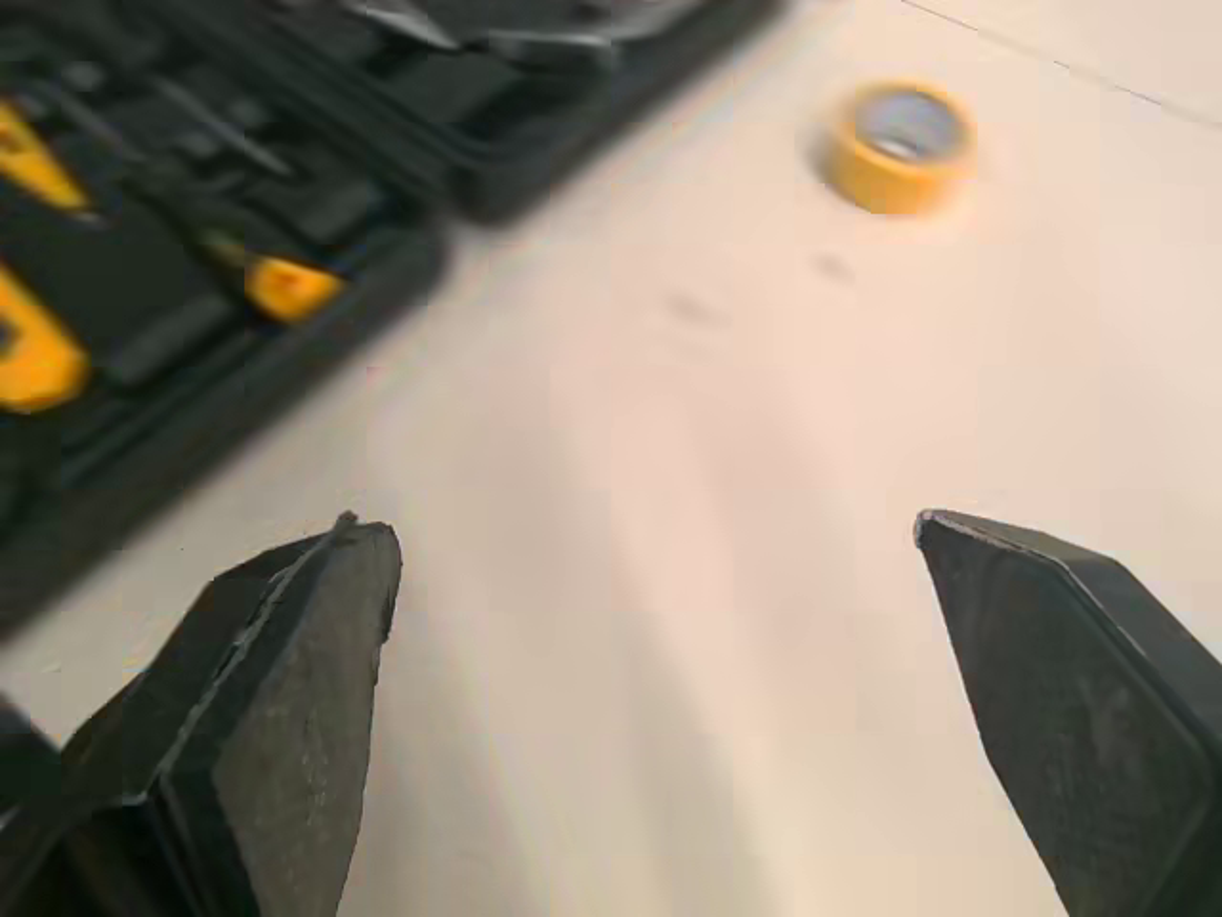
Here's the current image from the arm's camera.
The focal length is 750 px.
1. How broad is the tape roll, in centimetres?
4.8cm
